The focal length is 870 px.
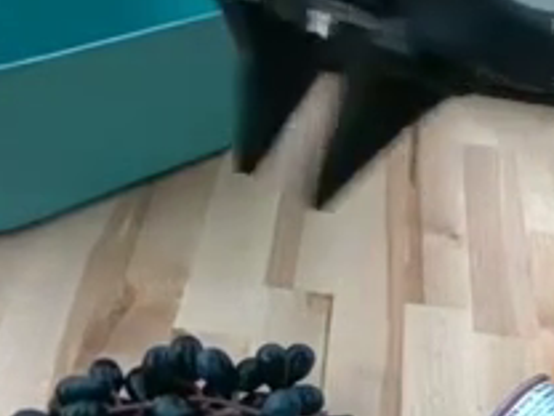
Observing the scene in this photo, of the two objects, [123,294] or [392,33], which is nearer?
[392,33]

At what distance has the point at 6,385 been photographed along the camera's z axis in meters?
0.477

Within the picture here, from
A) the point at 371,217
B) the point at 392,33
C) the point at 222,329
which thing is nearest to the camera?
the point at 392,33

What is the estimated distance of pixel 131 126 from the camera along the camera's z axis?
22.42 inches

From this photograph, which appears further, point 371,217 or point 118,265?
point 371,217

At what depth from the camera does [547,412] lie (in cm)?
36.5

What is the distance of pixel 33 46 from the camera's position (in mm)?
694

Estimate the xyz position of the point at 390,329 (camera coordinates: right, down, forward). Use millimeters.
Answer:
(68, 73, 521)

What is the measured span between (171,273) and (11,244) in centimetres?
9.4

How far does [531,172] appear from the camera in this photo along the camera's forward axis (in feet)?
2.204

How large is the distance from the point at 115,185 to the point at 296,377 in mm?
207

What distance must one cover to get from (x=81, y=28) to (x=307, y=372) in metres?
0.369

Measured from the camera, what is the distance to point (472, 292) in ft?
1.814

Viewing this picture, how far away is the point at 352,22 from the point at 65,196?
11.24 inches

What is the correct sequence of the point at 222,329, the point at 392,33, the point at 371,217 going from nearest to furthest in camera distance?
the point at 392,33, the point at 222,329, the point at 371,217

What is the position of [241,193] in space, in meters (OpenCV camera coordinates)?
(-0.022, -0.009, 0.619)

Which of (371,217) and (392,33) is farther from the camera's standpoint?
(371,217)

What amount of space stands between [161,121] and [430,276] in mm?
195

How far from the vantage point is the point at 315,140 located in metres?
0.681

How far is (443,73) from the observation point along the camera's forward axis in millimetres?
339

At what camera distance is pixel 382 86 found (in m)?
0.348

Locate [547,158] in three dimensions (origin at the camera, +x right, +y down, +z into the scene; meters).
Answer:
(0.220, -0.043, 0.689)

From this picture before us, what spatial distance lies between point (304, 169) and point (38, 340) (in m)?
0.230
